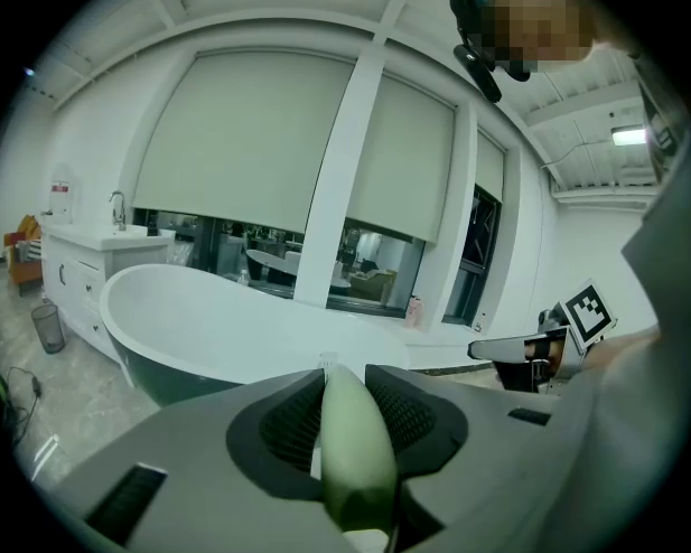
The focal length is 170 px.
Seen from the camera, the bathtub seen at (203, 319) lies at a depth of 69.9 centimetres.
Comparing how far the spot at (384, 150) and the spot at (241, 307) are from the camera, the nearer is the spot at (241, 307).
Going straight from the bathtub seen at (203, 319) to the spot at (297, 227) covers 75.7 centimetres.
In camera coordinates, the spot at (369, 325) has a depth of 95.7 centimetres.
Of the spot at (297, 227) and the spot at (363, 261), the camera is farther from the spot at (363, 261).
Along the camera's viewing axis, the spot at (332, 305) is 130.0 centimetres out.
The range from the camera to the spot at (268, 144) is 89.1 centimetres.
